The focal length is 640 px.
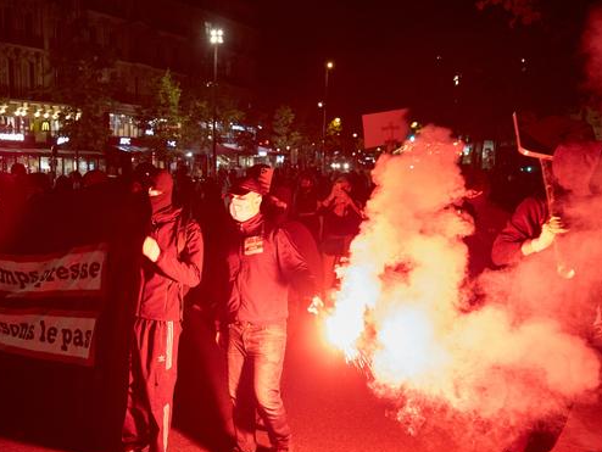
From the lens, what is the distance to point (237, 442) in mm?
4579

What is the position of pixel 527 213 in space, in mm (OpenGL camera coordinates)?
(1410, 75, -4109)

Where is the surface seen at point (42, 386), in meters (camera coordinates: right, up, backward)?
(-1.69, -1.05, -4.09)

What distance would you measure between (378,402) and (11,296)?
3.42m

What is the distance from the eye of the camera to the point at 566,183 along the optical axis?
392cm

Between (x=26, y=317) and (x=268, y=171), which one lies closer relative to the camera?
(x=26, y=317)

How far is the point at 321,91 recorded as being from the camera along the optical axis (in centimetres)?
6381

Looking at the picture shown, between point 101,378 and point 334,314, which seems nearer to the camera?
point 101,378

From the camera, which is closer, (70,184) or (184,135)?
(70,184)

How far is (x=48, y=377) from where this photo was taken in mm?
4049

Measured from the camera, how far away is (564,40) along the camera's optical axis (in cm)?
1617

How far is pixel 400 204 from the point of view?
27.1 ft

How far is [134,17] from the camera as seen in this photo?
55259mm

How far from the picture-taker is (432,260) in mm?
6498

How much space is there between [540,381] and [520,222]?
3.97 ft

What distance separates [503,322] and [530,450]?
87 centimetres

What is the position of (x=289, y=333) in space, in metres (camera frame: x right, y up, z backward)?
(-0.16, -1.43, -8.53)

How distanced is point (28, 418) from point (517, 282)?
345 centimetres

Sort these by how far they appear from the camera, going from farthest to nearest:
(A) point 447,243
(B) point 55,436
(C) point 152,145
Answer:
1. (C) point 152,145
2. (A) point 447,243
3. (B) point 55,436

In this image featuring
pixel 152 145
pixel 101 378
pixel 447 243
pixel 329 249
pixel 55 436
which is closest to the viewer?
pixel 101 378

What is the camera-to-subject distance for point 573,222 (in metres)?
3.90

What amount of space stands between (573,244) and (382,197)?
590 cm

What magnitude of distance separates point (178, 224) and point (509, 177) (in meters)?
31.6
